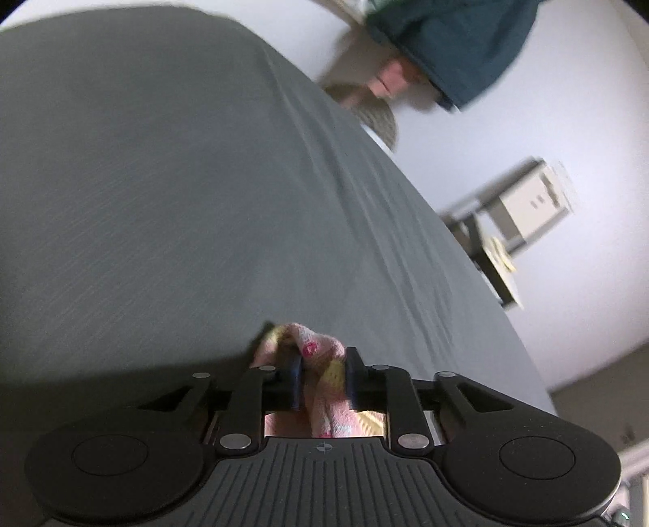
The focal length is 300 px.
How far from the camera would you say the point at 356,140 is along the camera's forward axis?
0.378 metres

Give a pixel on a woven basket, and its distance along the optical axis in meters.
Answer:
(377, 119), 1.332 meters

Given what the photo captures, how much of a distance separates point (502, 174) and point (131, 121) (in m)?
1.679

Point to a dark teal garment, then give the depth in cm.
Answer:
(454, 48), 77.1 cm

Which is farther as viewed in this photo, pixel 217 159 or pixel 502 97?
pixel 502 97

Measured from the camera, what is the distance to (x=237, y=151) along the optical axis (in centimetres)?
19.4

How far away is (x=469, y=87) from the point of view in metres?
0.904

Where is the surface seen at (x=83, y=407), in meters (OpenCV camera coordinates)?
(-0.083, 0.044, 0.075)

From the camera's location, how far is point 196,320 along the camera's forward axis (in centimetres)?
12.6

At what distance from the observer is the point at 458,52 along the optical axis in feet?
2.550

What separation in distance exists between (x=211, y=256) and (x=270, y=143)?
0.130 meters

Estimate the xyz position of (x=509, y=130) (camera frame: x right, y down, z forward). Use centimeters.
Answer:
(94.8, -76.6, 118.3)

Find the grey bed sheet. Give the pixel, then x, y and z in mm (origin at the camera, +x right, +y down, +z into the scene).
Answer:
[162,182], at (-85, -53, 141)

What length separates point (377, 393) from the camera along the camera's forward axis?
0.096 meters

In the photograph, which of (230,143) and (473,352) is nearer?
(230,143)

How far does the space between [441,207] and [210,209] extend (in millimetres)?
1634

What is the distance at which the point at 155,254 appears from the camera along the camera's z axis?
0.124 m

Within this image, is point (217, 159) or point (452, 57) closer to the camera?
point (217, 159)

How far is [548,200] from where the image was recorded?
1265mm

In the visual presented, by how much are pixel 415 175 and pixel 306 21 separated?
41.73 inches
